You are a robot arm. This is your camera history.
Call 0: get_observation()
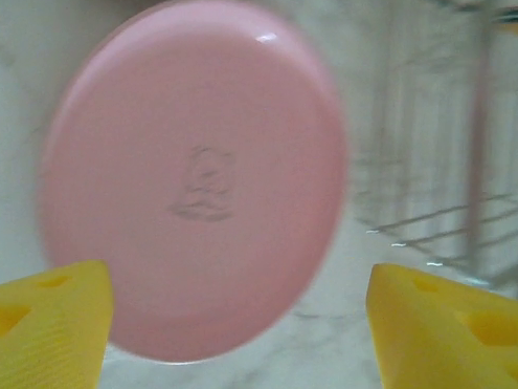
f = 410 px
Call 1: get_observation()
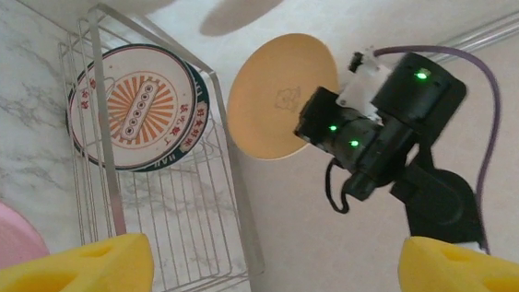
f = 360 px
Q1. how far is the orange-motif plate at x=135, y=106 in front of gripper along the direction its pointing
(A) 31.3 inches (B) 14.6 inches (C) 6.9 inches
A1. (B) 14.6 inches

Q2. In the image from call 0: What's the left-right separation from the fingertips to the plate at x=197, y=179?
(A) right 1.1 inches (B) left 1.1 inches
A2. (B) left 1.1 inches

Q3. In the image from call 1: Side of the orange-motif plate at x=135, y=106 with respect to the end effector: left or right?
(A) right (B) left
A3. (B) left

